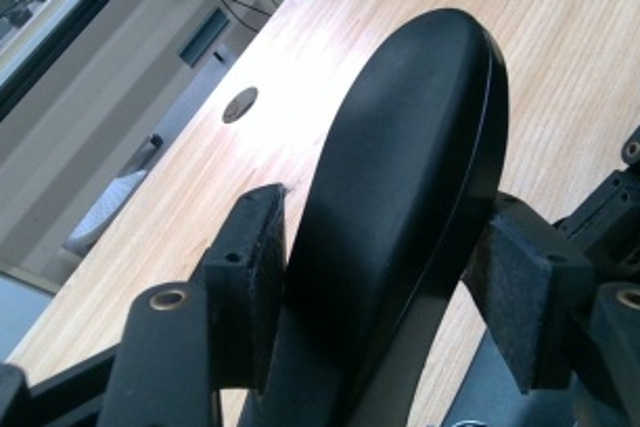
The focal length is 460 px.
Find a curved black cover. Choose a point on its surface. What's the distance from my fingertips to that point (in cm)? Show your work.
Where the fingertips would meet: at (369, 226), depth: about 11.4 cm
Curved black cover: at (402, 191), depth: about 8.0 cm
Ahead = object depth - fingertip depth = 8.0 - 11.4 = -3.4 cm
Right of the fingertips: about 0.3 cm
Down from the fingertips: about -0.8 cm
Distance = sqrt(ahead^2 + right^2 + down^2) = sqrt((-3.4)^2 + 0.3^2 + (-0.8)^2) = 3.5 cm
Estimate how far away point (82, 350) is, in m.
0.388
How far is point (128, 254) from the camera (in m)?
0.436
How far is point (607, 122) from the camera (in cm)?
22.2
